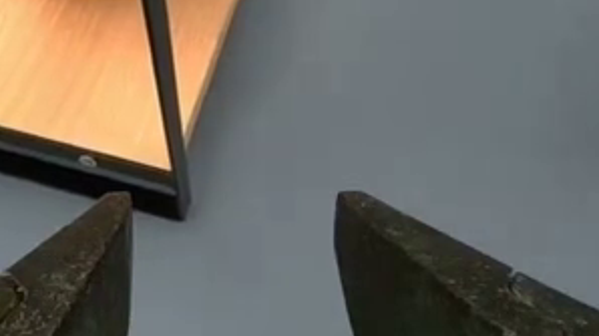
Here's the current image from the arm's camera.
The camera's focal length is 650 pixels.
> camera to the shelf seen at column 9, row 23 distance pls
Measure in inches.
I'd estimate 10.2 inches.
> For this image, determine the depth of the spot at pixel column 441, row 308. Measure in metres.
About 0.078 metres from the camera.
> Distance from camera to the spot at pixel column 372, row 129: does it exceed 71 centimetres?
no
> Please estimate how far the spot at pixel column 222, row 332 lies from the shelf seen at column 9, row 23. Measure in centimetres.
Estimated: 15.6 centimetres.
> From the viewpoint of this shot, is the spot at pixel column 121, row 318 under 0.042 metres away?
no
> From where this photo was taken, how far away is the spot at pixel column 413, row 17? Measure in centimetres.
It's about 34.6 centimetres away.
